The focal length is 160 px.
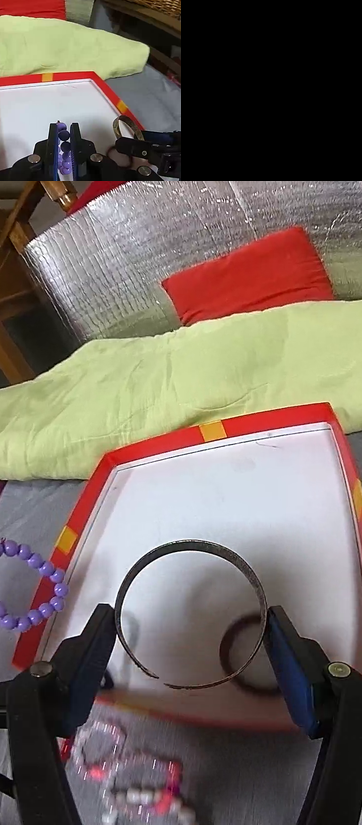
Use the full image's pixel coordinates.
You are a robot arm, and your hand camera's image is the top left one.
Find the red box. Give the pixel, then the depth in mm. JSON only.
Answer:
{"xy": [41, 77], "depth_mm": 333}

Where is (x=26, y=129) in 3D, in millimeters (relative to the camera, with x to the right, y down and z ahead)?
(-105, 67, 242)

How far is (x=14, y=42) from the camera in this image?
0.309 metres

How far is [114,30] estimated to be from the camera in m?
1.107

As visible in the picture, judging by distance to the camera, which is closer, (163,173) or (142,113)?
(163,173)

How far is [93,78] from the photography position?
1.321 feet

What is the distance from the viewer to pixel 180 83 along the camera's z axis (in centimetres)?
83.1

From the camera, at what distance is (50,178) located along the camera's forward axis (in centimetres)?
6.8

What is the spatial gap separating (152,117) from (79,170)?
345 mm

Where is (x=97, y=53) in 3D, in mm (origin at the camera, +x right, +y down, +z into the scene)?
(22, -103, 440)

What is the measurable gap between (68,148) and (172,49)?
939mm

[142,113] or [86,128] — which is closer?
[86,128]

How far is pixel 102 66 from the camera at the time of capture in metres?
0.429

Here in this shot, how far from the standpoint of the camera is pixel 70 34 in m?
0.441

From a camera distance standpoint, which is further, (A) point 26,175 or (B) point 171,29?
(B) point 171,29

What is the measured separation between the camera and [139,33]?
1013 mm

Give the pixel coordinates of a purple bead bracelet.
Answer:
(63, 142)

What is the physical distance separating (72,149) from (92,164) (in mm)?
23

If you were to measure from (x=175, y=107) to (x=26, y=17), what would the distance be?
0.635 m
